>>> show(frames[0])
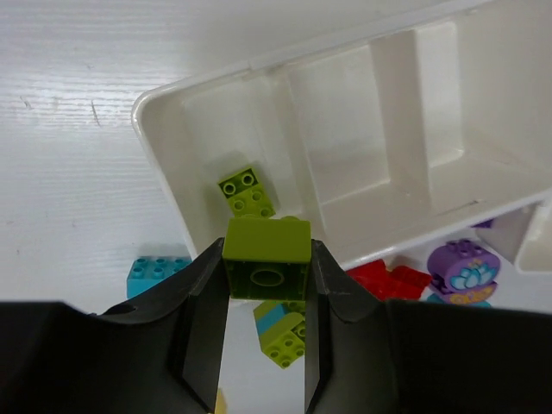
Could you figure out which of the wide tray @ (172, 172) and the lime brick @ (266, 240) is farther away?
the wide tray
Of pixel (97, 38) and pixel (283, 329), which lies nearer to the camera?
pixel (97, 38)
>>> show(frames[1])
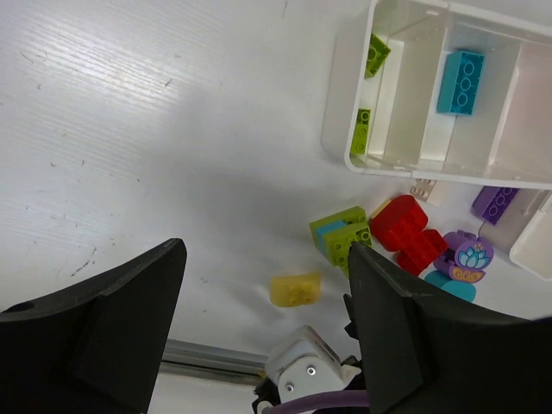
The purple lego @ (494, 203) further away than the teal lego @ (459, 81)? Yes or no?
yes
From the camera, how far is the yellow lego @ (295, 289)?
0.396 m
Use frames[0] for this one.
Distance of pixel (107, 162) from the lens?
0.267 m
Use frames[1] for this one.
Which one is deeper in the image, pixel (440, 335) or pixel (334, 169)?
pixel (334, 169)
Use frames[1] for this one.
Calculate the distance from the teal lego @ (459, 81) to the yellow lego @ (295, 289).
0.293 m
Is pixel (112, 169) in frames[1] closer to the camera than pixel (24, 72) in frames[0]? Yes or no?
no
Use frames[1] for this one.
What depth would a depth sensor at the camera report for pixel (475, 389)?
0.057 m
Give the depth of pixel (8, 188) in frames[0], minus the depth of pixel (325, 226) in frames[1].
-0.116 m
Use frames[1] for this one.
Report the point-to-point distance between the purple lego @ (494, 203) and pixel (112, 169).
0.456 m
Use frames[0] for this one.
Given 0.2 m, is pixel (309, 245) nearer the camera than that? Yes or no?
yes
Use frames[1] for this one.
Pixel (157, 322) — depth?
0.117 m
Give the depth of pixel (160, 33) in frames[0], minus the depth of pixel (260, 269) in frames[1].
-0.156 m
